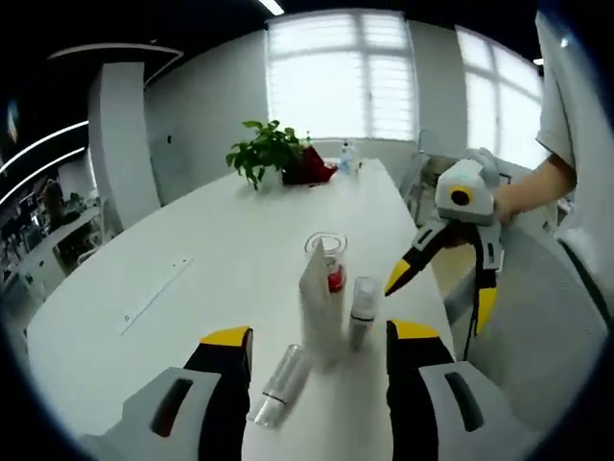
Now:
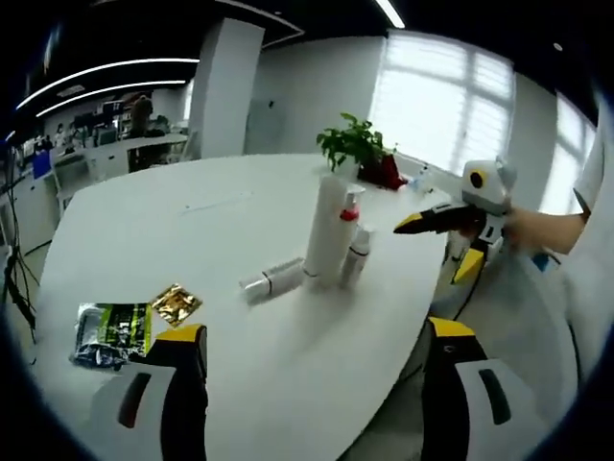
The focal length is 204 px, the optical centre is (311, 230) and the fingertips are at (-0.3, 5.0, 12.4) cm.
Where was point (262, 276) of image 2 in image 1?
[265, 397]
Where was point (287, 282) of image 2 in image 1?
[296, 384]
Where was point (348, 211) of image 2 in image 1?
[334, 279]
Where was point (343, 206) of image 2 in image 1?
[327, 275]
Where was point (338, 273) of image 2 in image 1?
[343, 339]
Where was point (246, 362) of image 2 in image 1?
out of view
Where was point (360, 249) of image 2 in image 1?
[364, 315]
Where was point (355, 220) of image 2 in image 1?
[344, 284]
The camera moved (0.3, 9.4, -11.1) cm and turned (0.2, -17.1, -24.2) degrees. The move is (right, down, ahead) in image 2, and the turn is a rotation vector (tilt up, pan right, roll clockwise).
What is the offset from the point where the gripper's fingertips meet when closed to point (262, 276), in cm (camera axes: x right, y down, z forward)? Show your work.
In image 1: (265, 397)
Lens distortion: too large to triangulate
Depth ≈ 29.8 cm
Right of the camera ≈ -7.5 cm
Down from the camera ≈ 7.0 cm
From the fingertips = (right, down, depth) - fingertips = (-7.5, 7.0, 29.8) - (-0.3, 5.0, 12.4) = (-7.2, 2.0, 17.4) cm
Would closing now pinch that exact spot? no
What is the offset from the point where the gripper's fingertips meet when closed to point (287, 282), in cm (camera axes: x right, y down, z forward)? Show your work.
In image 1: (296, 384)
Lens distortion: too large to triangulate
Depth ≈ 31.7 cm
Right of the camera ≈ -3.9 cm
Down from the camera ≈ 8.3 cm
From the fingertips = (right, down, depth) - fingertips = (-3.9, 8.3, 31.7) - (-0.3, 5.0, 12.4) = (-3.6, 3.3, 19.3) cm
Would closing now pinch that exact spot? no
